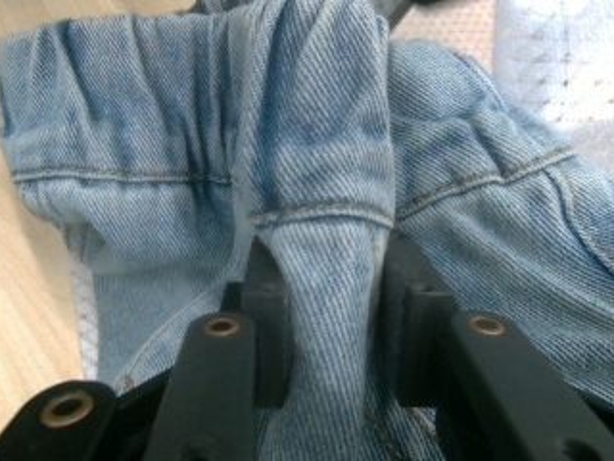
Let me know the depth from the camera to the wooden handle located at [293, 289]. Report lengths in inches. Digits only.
Can't see any wooden handle
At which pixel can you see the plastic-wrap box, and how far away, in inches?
Not found
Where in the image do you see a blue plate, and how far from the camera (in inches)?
No blue plate in this image
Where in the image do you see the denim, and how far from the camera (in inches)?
[171, 123], 4.4 inches
